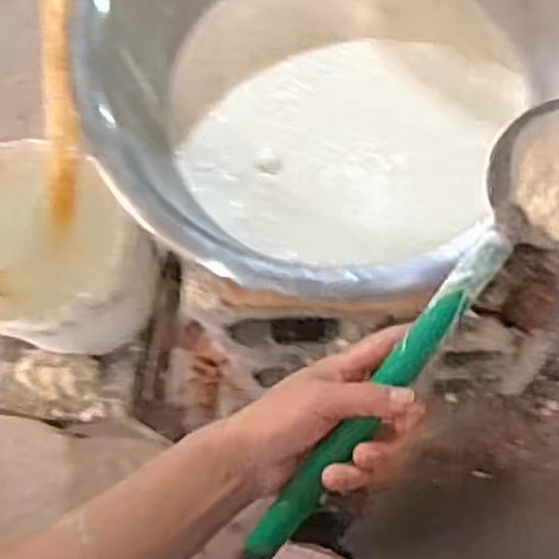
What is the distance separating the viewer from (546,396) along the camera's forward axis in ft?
4.781

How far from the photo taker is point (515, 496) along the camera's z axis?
142.2cm

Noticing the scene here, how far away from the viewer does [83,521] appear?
0.460 m

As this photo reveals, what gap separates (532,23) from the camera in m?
0.856

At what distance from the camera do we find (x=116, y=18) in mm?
873

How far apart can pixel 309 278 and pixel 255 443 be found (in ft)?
1.017

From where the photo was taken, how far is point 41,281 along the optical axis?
1128mm

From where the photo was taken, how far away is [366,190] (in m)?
0.917

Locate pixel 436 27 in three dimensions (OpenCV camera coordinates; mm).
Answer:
(176, -279, 926)

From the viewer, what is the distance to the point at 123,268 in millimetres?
1068

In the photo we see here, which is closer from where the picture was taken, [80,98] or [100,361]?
[80,98]

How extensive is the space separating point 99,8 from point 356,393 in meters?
0.543

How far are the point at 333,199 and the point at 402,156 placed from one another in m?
0.090

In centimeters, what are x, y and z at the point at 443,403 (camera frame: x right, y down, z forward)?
(28.5, 21.6, 140.6)

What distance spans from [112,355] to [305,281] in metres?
0.548

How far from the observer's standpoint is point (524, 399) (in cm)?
145.3

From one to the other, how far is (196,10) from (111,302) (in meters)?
0.357

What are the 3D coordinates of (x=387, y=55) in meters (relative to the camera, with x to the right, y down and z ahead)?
(0.126, -0.253, 0.954)

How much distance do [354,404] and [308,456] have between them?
42mm
